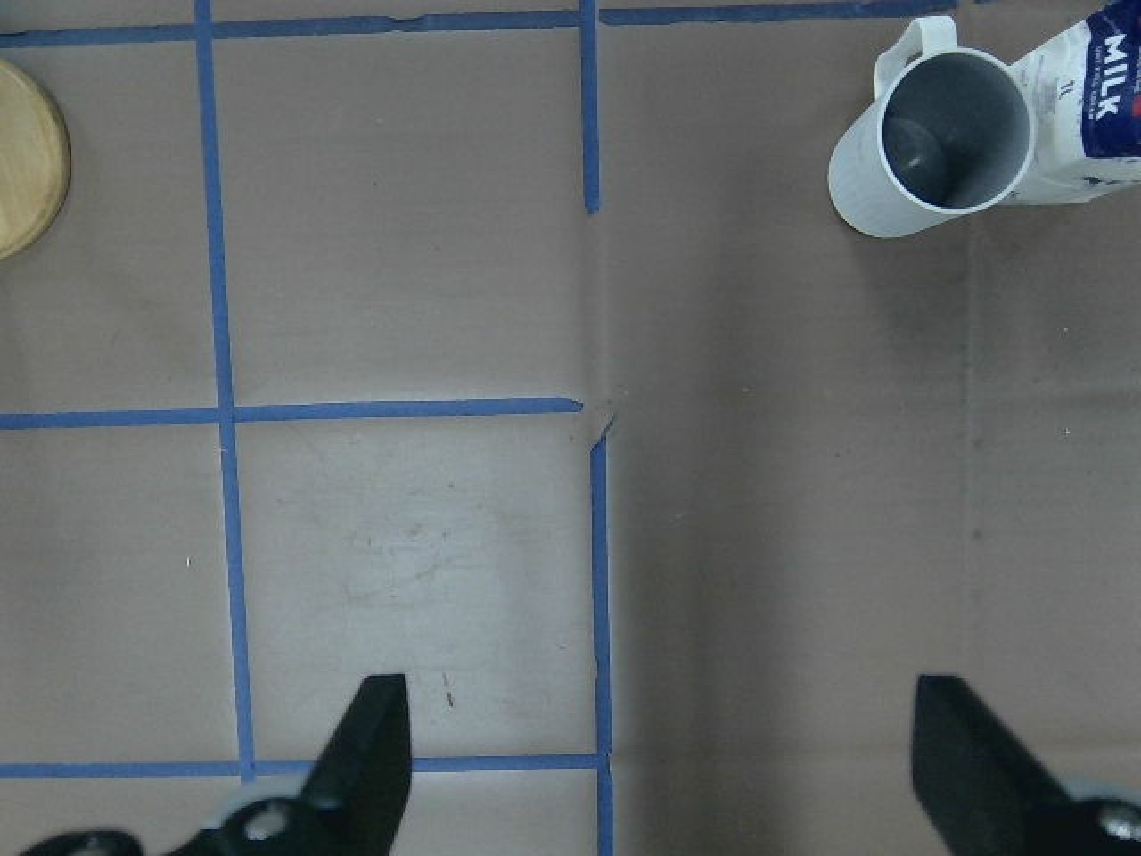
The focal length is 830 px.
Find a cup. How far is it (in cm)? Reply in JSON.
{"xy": [940, 147], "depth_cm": 50.3}
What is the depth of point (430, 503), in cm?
53.8
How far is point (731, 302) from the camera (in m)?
0.53
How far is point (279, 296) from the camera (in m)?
0.53
